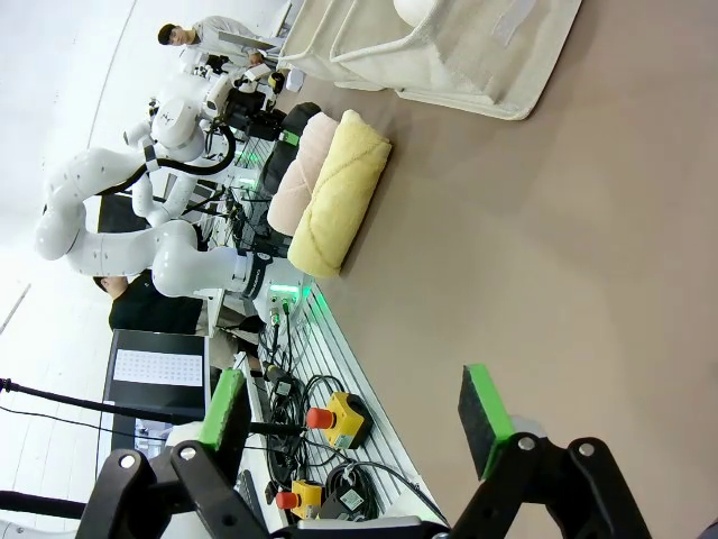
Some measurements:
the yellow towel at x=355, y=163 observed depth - 50cm.
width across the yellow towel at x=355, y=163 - 8cm.
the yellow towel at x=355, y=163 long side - 22cm.
